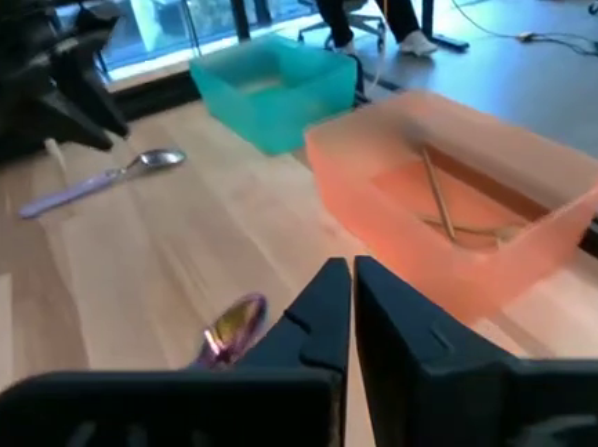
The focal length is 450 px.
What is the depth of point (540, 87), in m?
2.411
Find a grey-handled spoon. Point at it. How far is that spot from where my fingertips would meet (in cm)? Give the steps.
Where the fingertips would meet: at (352, 276), depth ≈ 10.9 cm
Grey-handled spoon: at (156, 159), depth ≈ 47.3 cm
Ahead = object depth - fingertip depth = 47.3 - 10.9 = 36.4 cm
Right of the fingertips ≈ -17.1 cm
Down from the fingertips ≈ -6.1 cm
Total distance = √(ahead² + right² + down²) = √(36.4² + (-17.1)² + (-6.1)²) = 40.7 cm
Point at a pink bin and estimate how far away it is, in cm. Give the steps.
Position in the image: (525, 185)
Opposite edges: (320, 125), (566, 260)
Size in pixels = √((566 - 320)² + (260 - 125)²) = 281 px
Physical size ≈ 20.0 cm
Depth = focal length · physical size / size in pixels = 450 · 20.0 / 281 = 32.0 cm
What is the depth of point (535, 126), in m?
2.112
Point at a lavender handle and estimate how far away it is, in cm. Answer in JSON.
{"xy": [95, 184], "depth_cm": 45.4}
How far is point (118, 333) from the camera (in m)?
0.299
